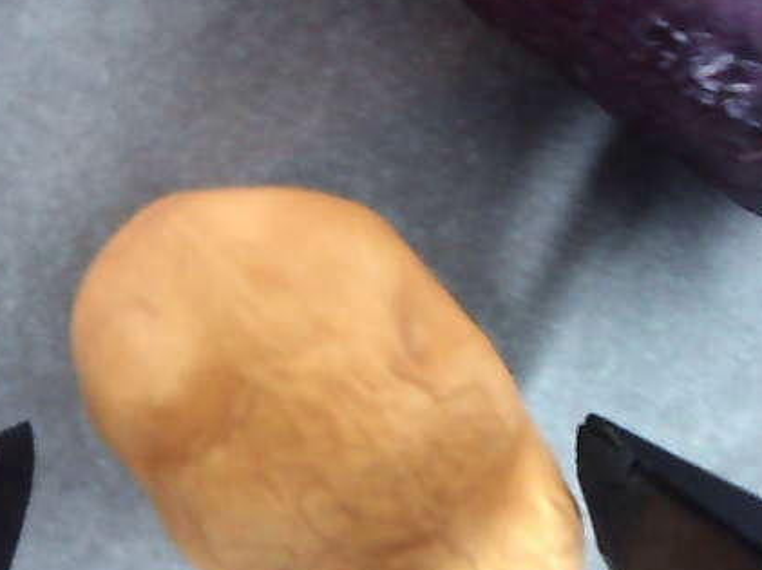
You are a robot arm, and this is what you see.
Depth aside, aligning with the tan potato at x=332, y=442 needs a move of 3 mm right and 14 mm up.
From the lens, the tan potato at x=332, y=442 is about 108 mm away.
